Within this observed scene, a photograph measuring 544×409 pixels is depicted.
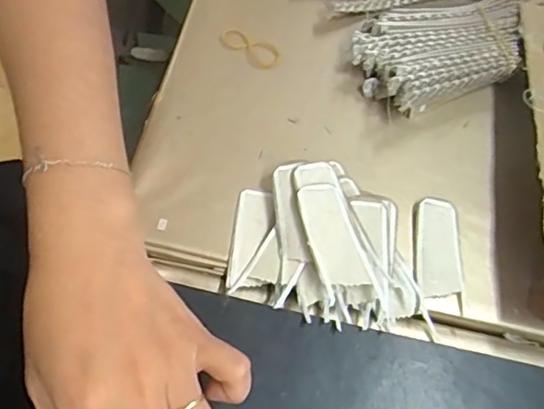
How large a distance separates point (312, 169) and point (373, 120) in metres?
0.08

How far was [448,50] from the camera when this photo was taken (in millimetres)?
425

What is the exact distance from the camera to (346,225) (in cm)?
34.6

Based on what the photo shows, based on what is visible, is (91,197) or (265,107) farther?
(265,107)

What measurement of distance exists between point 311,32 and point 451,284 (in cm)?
22.9

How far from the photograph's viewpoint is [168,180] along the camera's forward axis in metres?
0.37

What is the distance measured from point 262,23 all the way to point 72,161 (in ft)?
0.77

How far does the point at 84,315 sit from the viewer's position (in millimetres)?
243

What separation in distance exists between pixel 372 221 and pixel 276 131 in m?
0.10

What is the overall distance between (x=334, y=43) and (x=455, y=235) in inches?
7.29

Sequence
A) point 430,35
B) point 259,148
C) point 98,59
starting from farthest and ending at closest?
point 430,35, point 259,148, point 98,59

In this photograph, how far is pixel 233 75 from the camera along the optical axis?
421 mm

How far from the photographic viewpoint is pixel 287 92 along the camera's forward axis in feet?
1.38

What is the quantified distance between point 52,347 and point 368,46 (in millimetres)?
307

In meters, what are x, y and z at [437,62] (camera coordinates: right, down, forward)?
(0.124, -0.107, 0.416)

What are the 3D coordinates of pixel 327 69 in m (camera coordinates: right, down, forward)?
(0.044, -0.108, 0.440)

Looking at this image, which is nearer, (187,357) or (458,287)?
(187,357)

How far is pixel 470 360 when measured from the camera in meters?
0.33

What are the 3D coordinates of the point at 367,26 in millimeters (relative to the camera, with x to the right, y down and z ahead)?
(75, -141, 437)

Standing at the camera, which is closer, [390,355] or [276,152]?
[390,355]

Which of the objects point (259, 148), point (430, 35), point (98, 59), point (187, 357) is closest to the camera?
point (187, 357)

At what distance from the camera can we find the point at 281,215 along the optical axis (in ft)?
1.16

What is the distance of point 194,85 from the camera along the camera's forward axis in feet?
1.35
